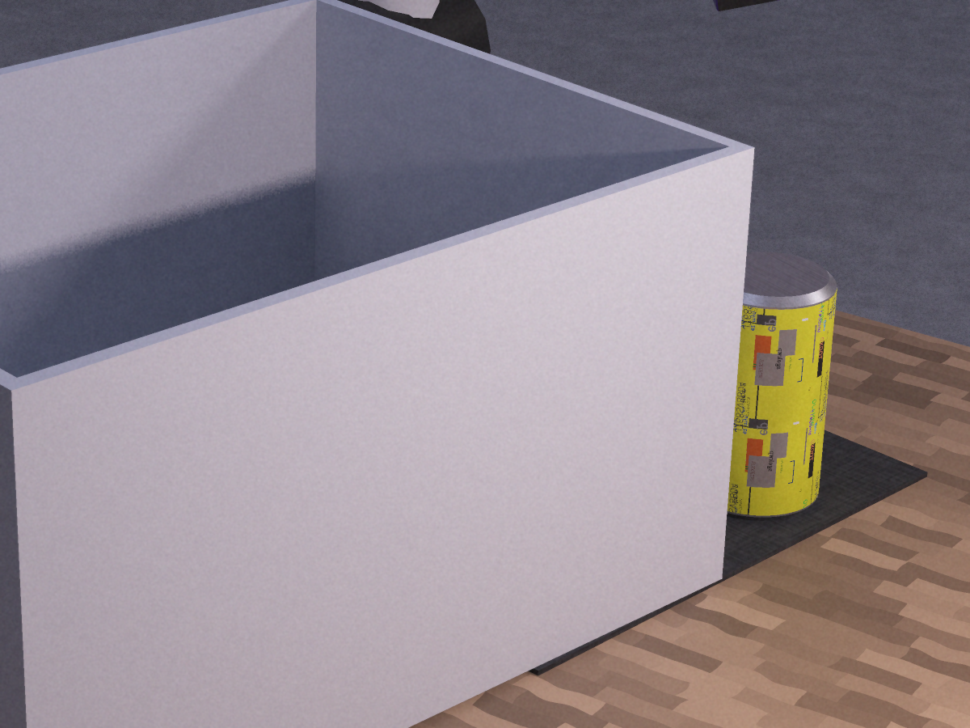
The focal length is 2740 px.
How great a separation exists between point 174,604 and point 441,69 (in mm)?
390

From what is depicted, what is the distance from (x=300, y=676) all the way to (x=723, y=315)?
26.9cm

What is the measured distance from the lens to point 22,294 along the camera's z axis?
52.70 inches

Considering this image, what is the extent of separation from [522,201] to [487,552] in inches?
8.70

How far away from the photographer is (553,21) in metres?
5.112

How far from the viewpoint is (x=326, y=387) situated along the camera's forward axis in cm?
108.4

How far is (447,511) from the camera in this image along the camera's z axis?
116.0 centimetres

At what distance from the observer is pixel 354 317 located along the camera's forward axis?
1.082m

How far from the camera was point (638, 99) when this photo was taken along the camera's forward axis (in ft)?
15.482

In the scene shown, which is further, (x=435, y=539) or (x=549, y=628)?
(x=549, y=628)

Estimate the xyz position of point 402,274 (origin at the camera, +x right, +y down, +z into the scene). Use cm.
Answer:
(-3.3, -3.6, 109.3)

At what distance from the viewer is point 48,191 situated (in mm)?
1329

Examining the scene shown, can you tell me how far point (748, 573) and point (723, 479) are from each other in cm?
6.2

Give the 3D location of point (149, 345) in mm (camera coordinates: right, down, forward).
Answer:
(-124, -7, 1011)

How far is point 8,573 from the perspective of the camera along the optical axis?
1.008 metres

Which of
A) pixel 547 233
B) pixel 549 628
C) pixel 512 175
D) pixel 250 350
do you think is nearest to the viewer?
pixel 250 350

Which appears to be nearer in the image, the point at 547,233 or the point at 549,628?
the point at 547,233
